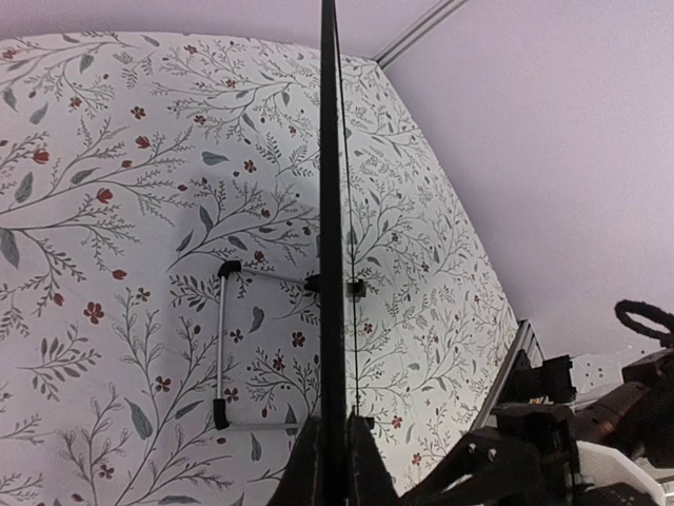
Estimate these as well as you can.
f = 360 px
[request] checking depth order, the surface at (351, 154) or the surface at (166, 207) nearer the camera?
[reply] the surface at (166, 207)
[request] How much is the distance from the surface at (431, 339) to the surface at (112, 429)?
[reply] around 42.0 centimetres
[request] Identify whichever of the surface at (112, 429) and the surface at (326, 277) lies farther from the camera.
[reply] the surface at (112, 429)
[request] In the actual world, the surface at (498, 190) is how far from the surface at (166, 207)?
[reply] around 67.7 centimetres
[request] I'm trying to figure out if the surface at (431, 339) or the surface at (498, 190) is closer to the camera. Which?
[reply] the surface at (431, 339)
[request] So how far away from us is the surface at (549, 208) in this picture?
[reply] around 67.1 centimetres
